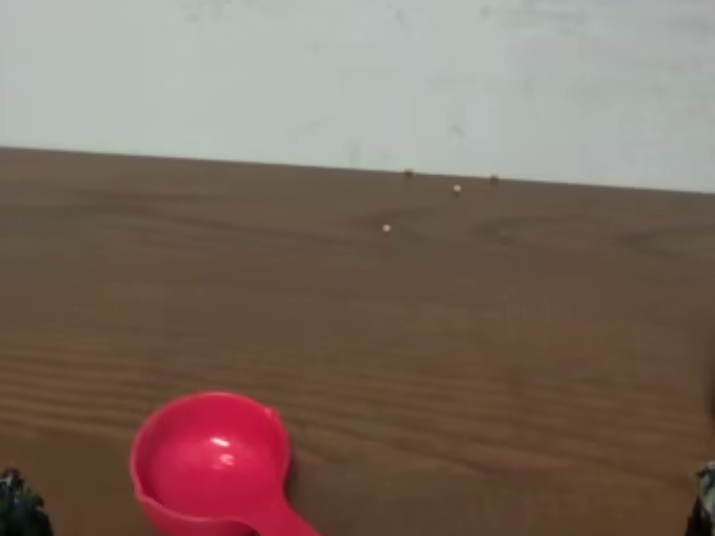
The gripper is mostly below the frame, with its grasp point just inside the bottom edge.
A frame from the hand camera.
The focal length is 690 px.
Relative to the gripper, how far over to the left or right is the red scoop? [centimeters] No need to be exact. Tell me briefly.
About 7 centimeters left, I think.

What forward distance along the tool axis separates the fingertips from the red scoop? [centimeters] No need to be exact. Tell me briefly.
17 centimeters or so.

